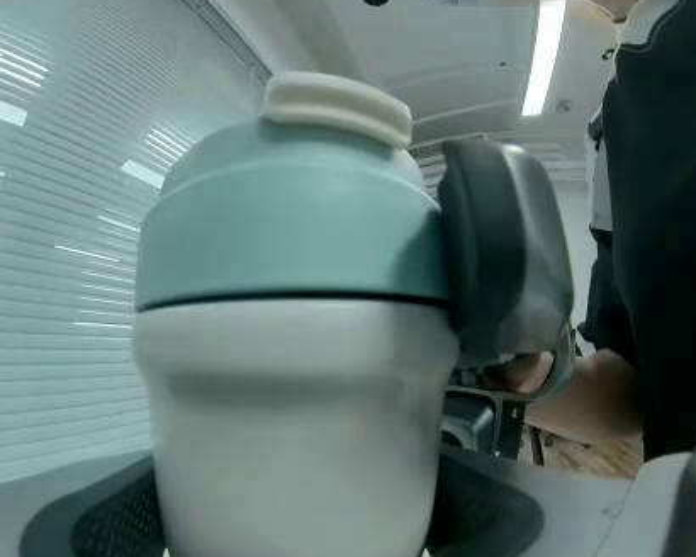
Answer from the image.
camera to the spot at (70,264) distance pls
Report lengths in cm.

28.1 centimeters

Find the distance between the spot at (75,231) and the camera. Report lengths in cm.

29.6 centimeters

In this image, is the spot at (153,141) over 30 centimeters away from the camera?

Yep

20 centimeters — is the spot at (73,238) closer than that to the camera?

Nope

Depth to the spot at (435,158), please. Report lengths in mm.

2630 millimeters

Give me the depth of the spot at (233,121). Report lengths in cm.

77.1 centimeters

